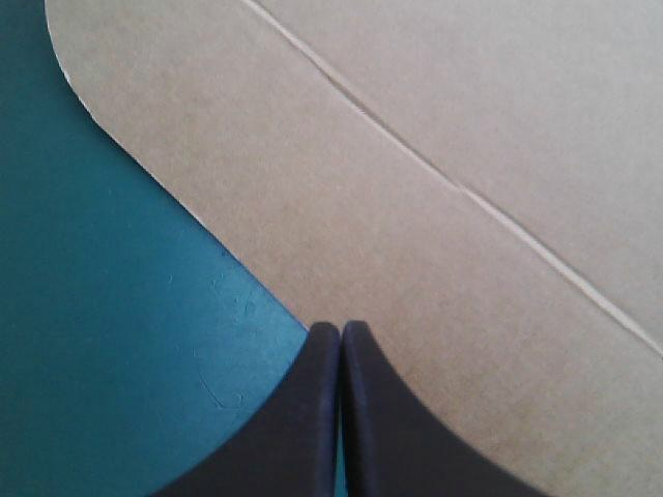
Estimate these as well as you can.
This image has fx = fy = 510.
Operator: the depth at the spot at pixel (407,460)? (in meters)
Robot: 0.067 m.
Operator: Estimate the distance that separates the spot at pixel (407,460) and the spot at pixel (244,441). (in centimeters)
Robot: 2.3 cm.
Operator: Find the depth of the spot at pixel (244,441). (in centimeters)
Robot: 7.3 cm.
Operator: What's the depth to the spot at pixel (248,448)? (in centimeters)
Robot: 7.0 cm.
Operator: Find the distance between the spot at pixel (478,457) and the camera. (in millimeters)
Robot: 69 mm.
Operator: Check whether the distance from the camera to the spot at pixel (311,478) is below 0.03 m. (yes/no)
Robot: No.
